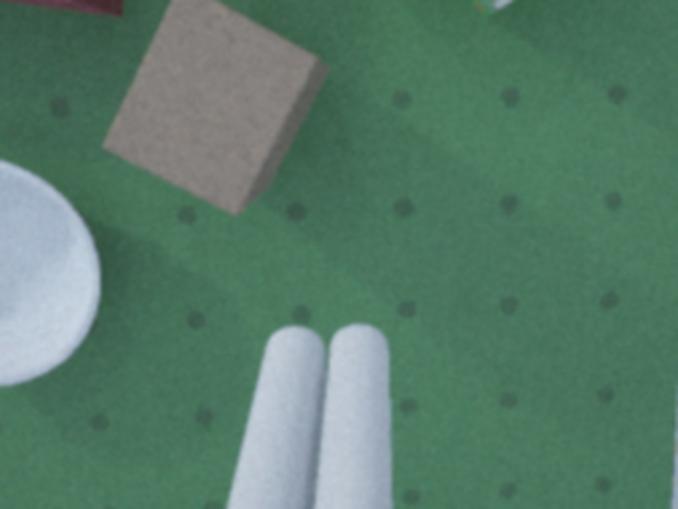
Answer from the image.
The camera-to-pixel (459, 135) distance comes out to 291 millimetres.
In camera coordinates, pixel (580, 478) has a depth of 333 millimetres.
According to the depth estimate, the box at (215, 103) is 218 millimetres from the camera.
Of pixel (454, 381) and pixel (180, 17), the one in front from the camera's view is pixel (180, 17).
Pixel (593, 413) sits 324 millimetres from the camera.
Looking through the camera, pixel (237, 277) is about 313 millimetres away.
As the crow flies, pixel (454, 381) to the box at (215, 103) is 188 millimetres.
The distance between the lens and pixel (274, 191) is 301 millimetres.
